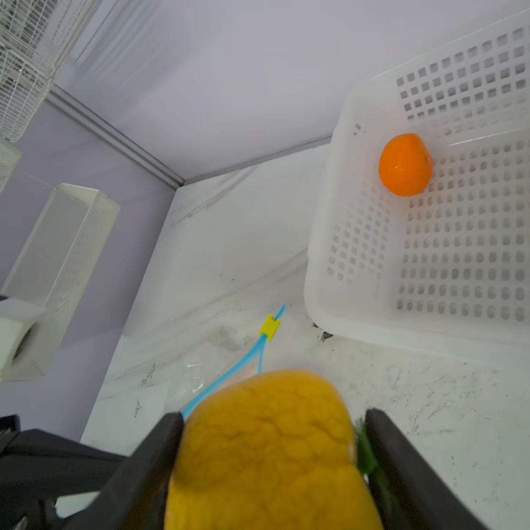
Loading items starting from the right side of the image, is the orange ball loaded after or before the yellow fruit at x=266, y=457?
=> before
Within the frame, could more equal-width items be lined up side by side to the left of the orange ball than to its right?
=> yes
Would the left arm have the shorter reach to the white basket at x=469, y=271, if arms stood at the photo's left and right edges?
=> no
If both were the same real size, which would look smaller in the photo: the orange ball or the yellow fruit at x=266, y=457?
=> the orange ball
